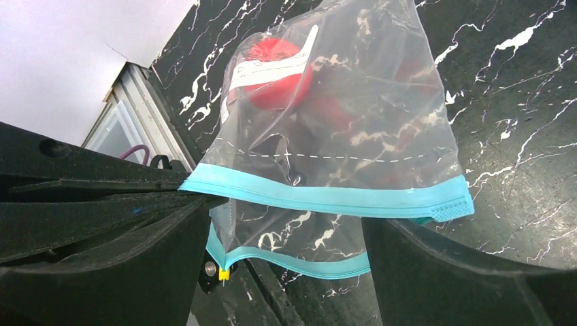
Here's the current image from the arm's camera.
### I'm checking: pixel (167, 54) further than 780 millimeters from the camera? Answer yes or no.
no

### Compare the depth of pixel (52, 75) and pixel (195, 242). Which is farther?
Pixel (52, 75) is the farther one.

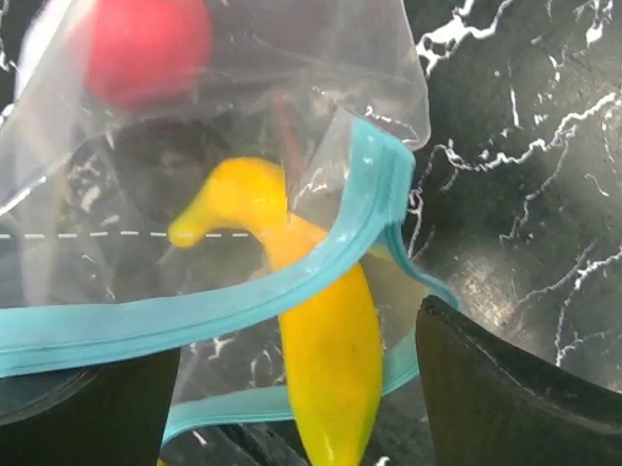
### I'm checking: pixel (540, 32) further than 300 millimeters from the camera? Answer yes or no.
no

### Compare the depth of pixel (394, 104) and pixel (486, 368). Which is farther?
Pixel (394, 104) is the farther one.

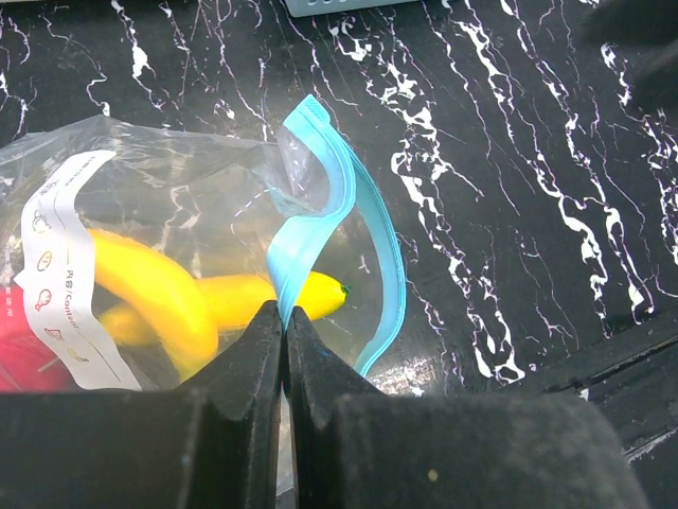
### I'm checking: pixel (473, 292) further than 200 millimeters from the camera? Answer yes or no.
yes

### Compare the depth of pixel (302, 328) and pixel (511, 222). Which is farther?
Pixel (511, 222) is the farther one.

